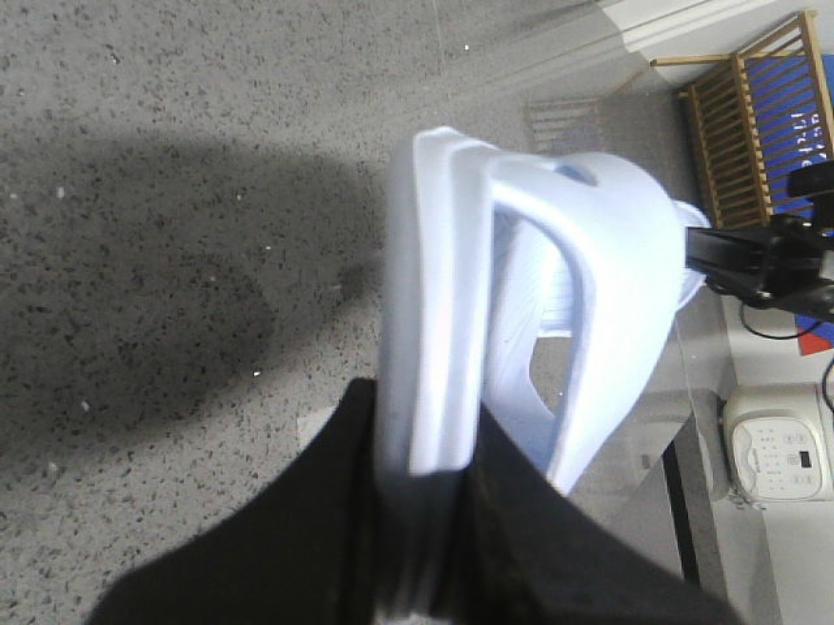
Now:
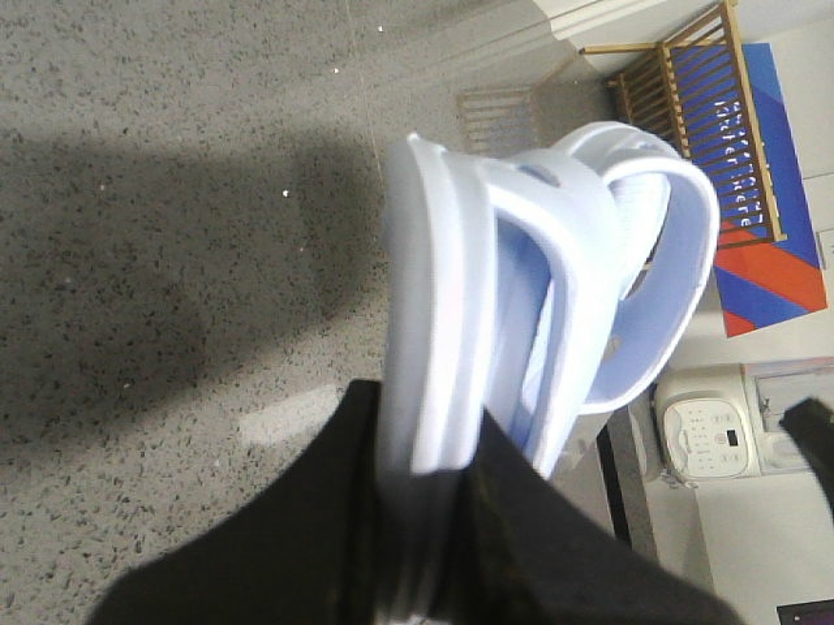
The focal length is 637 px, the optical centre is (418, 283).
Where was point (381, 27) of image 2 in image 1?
[467, 46]
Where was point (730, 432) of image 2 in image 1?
[803, 453]
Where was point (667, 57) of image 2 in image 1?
[741, 69]
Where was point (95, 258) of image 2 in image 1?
[228, 253]
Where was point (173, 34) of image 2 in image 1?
[290, 54]
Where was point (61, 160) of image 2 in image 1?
[203, 167]
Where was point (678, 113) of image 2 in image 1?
[752, 125]
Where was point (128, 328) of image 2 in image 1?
[253, 316]
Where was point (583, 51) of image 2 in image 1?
[654, 63]
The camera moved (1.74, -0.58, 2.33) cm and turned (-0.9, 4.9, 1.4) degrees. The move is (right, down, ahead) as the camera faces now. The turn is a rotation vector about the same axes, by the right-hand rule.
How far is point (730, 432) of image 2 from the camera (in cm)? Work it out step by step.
Match in image 1: (803, 453)
Lens distortion: small
Corrected for the turn = (803, 453) rotated by (0.9, -4.9, -1.4) degrees = (734, 426)
Shift in y = 426 - 432 = -6 px, too small to triangulate
Depth by eye ≈ 123.5 cm
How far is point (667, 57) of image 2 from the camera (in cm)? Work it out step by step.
Match in image 1: (741, 69)
Lens distortion: small
Corrected for the turn = (741, 69) rotated by (0.9, -4.9, -1.4) degrees = (672, 59)
Shift in x = 672 - 667 = 5 px, too small to triangulate
Depth by eye ≈ 134.7 cm
